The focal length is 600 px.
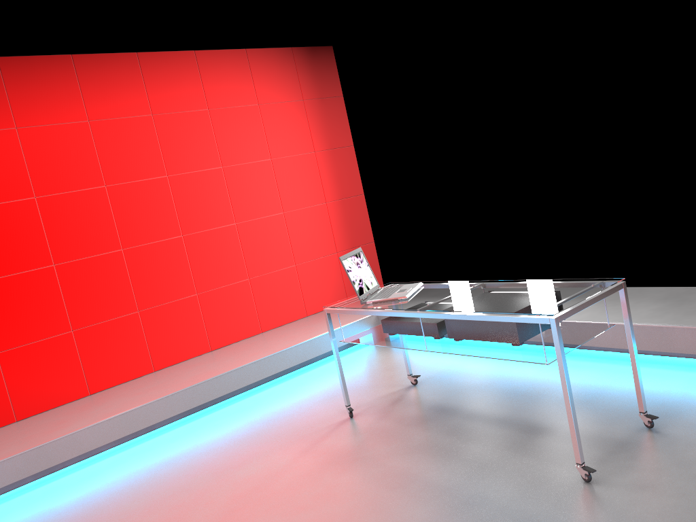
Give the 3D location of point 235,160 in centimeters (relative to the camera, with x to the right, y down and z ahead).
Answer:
(-99, -88, 529)

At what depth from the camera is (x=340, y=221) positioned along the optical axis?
5.96m

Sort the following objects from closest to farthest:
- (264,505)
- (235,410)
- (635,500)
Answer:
(635,500), (264,505), (235,410)

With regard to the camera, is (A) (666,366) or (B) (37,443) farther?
(B) (37,443)

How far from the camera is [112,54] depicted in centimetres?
469

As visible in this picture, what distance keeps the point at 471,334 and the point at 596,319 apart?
3.85 feet

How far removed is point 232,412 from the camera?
4179 millimetres

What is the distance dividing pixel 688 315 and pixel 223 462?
2695 mm

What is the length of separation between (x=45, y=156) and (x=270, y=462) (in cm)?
280

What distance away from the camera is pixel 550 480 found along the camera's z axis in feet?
8.03

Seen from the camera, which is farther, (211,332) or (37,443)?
(211,332)

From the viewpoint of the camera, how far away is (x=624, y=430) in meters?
2.72

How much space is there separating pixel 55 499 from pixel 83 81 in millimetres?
2963

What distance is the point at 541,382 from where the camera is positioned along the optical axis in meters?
3.50

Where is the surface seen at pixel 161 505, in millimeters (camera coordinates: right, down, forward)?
(-926, 1213, 2992)

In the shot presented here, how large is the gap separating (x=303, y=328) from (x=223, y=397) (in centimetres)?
99

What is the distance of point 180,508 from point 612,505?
1942 millimetres

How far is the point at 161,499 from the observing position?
3062 millimetres

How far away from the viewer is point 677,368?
3.28 m

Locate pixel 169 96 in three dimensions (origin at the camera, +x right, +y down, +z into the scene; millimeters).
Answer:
(-1465, -1353, 4949)

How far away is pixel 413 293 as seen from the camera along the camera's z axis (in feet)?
10.9

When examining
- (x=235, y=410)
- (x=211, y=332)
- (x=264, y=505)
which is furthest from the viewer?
(x=211, y=332)

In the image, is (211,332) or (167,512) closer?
(167,512)
